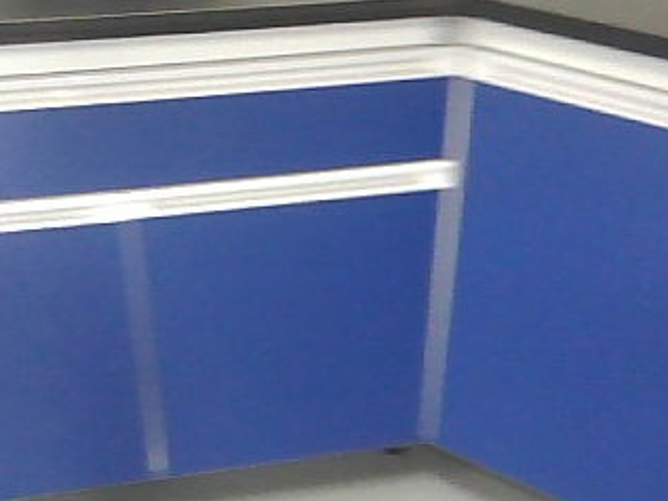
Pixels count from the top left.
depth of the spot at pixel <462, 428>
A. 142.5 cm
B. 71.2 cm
A
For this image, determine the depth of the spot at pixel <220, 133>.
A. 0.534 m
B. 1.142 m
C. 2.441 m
B
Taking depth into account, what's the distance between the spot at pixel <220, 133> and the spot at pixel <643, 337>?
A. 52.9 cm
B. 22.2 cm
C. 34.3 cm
A
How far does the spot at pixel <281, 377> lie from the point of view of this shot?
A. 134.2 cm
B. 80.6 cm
A
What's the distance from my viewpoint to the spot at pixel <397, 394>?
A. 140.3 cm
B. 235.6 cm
A
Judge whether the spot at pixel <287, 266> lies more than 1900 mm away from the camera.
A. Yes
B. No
B
